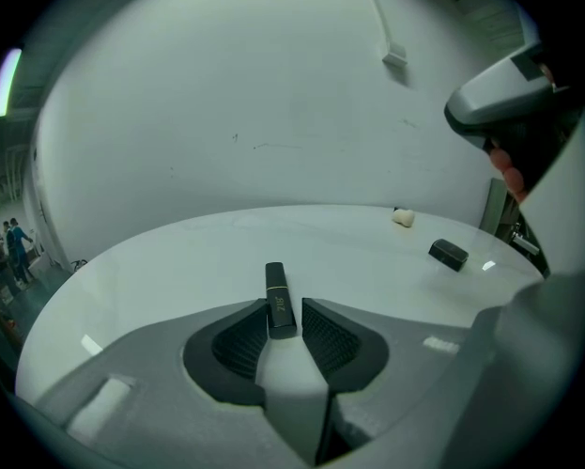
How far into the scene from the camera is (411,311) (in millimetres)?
108

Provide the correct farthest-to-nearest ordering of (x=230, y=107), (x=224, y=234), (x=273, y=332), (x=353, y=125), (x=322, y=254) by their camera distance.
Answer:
1. (x=353, y=125)
2. (x=230, y=107)
3. (x=224, y=234)
4. (x=322, y=254)
5. (x=273, y=332)

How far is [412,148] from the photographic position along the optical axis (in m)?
0.376

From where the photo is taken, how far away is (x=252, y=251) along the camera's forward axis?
20.9 centimetres

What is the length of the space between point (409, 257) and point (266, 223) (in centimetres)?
27.7

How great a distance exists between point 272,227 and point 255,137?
0.283 meters

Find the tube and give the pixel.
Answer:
[277,298]

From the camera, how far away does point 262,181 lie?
16.14 inches

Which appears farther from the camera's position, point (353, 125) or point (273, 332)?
point (353, 125)

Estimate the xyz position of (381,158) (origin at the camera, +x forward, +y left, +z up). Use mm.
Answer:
(394, -299, 252)

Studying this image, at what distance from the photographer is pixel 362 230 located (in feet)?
0.905

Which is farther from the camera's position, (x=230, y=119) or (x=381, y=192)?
(x=381, y=192)

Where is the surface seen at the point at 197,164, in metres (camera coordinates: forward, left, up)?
(0.368, 0.298, 0.221)

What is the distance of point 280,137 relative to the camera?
0.359 m

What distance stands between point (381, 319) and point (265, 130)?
18.31 inches

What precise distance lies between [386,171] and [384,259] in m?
0.389

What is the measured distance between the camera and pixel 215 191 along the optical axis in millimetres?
410

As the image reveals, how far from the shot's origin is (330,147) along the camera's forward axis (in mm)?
377
